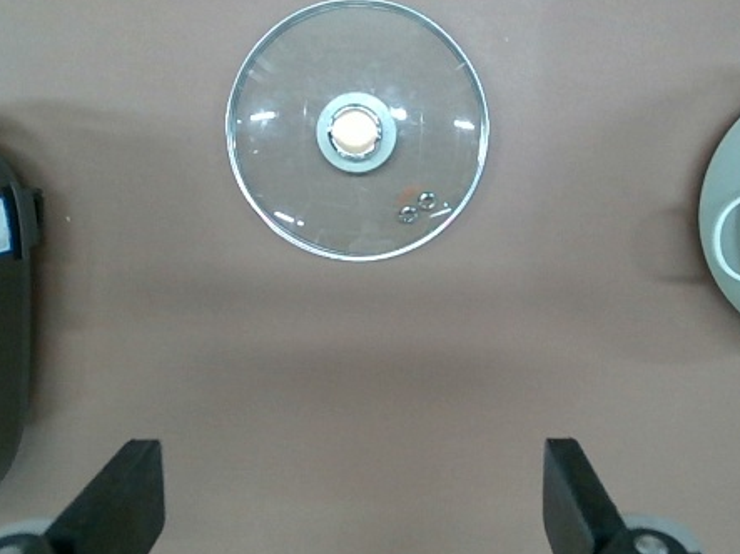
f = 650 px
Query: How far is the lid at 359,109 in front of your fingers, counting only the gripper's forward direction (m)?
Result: Around 0.411 meters.
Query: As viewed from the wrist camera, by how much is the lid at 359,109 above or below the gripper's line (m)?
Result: 0.114 meters up.
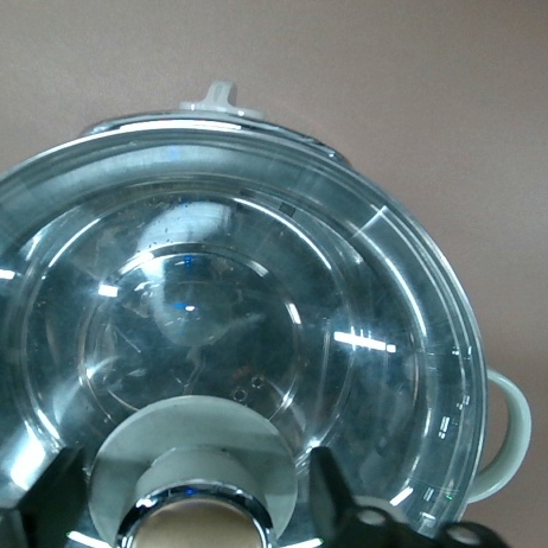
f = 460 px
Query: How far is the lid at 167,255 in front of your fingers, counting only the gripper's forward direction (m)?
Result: Around 0.034 meters.
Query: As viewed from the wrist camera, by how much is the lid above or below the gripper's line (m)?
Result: 0.074 meters up.
